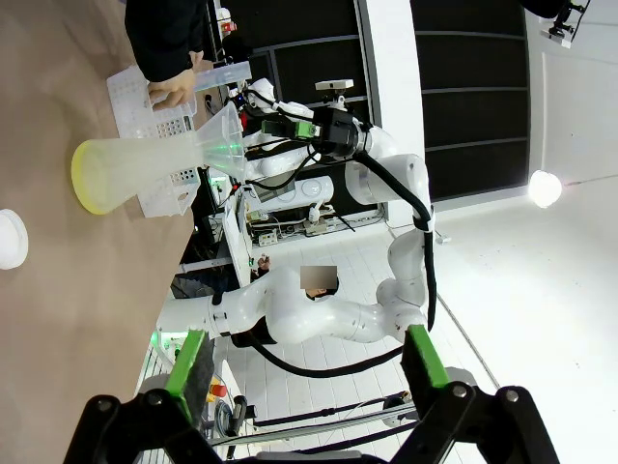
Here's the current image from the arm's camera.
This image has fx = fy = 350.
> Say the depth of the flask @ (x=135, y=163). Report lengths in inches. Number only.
15.0
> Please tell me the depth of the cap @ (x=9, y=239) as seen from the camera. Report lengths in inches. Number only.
9.0
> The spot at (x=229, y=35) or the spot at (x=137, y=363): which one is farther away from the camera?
spot at (x=229, y=35)
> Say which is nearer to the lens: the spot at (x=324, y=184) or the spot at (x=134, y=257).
spot at (x=134, y=257)
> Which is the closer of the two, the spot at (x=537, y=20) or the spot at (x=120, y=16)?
spot at (x=120, y=16)
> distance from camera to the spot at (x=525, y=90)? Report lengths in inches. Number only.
174.7
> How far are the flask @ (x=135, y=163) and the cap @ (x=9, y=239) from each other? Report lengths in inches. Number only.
7.3
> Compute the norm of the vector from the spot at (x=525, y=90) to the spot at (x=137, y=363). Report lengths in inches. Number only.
236.7
